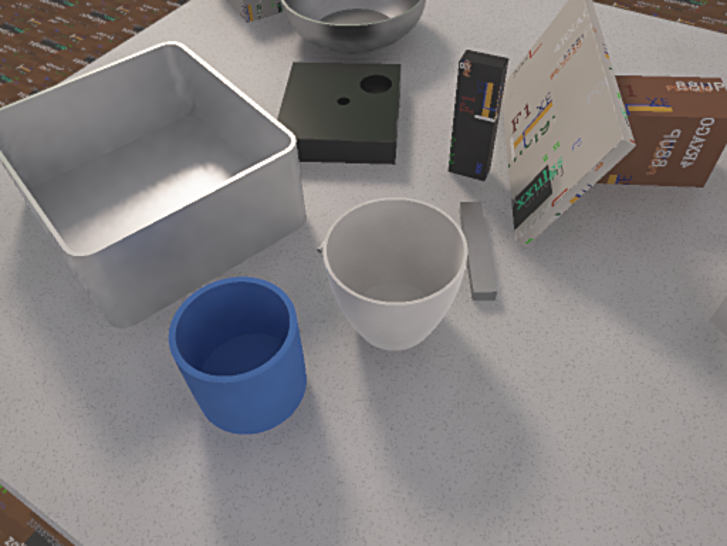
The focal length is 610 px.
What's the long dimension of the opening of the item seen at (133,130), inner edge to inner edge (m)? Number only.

0.14

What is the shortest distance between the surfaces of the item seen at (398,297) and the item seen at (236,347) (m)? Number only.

0.02

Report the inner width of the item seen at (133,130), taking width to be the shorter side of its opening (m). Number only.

0.13

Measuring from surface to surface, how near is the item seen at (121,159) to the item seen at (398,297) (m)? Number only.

0.05

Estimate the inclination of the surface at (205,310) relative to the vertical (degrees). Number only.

0

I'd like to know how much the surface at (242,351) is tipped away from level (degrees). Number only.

0

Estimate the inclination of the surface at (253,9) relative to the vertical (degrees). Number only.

0

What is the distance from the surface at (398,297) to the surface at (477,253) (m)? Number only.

0.05

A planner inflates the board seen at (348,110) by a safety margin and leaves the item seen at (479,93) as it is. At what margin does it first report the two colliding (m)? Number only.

0.04

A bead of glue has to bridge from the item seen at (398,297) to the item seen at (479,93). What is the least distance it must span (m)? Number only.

0.09

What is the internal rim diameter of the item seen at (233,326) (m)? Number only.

0.05

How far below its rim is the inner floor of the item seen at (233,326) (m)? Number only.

0.04

